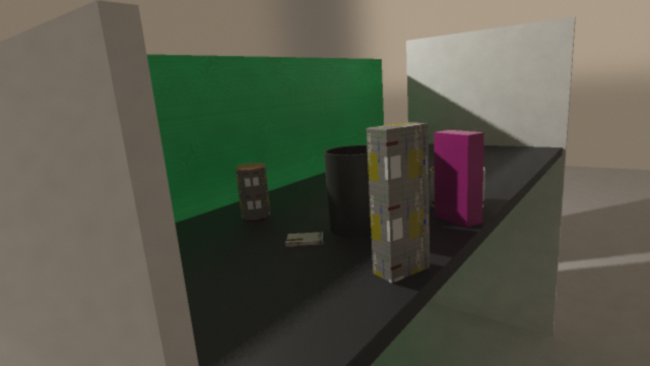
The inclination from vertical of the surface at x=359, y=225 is 1°.
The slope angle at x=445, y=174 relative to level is 90°.
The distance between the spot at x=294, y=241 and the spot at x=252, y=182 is 0.198m.
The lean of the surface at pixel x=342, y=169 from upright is 0°.
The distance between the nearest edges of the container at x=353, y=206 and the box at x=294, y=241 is 0.021m.
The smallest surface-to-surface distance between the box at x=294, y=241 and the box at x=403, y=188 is 0.148m.
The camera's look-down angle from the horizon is 13°.
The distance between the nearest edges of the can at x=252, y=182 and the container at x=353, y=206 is 0.159m.
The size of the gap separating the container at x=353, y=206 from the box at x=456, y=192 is 0.104m.
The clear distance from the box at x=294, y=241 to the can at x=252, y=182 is 0.136m.
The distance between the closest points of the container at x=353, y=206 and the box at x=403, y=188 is 0.118m.
